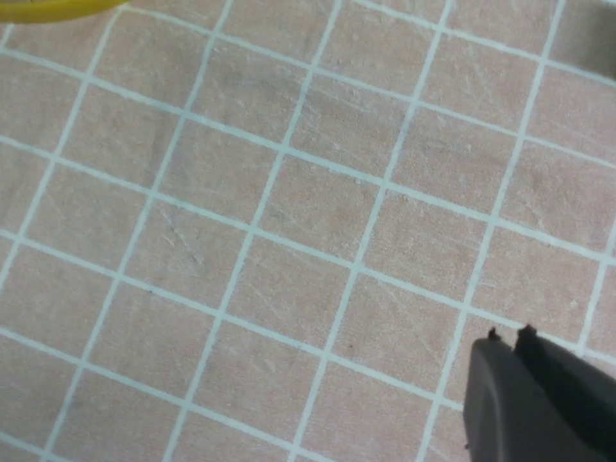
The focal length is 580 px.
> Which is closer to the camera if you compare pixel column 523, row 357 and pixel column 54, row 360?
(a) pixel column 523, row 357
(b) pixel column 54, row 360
a
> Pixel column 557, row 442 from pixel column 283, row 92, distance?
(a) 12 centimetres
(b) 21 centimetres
b
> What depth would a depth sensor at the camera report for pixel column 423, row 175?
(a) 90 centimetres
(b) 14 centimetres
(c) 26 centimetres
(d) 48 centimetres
c
